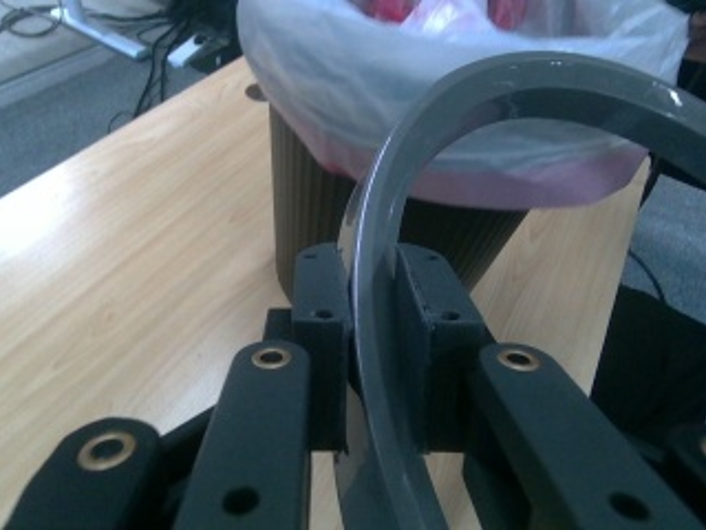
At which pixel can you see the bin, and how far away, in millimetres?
x=309, y=221, 354 mm

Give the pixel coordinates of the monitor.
I can't spot any monitor.

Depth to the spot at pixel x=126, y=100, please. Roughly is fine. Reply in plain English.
Around 1627 mm.

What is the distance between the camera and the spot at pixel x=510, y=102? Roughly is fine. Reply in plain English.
Depth: 159 mm.

